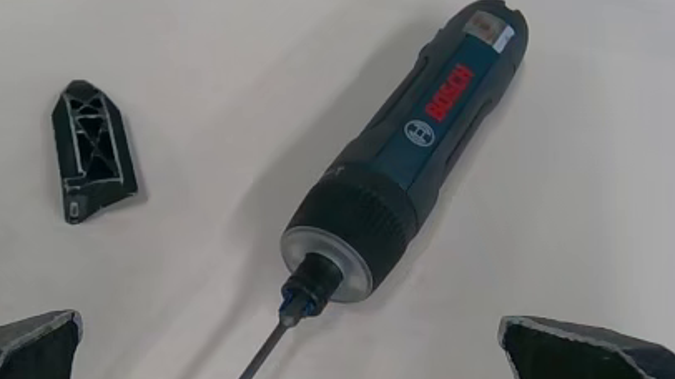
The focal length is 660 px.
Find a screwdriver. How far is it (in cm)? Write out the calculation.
Position in the image: (358, 220)
Opposite edges: (284, 232), (371, 293)
Apparent span = √((371 - 284)² + (293 - 232)²) = 106 px
True span ≈ 3.2 cm
Distance = focal length × true span / apparent span = 660 × 3.2 / 106 = 19.9 cm
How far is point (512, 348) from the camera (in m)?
0.101
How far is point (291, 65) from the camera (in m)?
0.272
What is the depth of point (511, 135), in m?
0.256
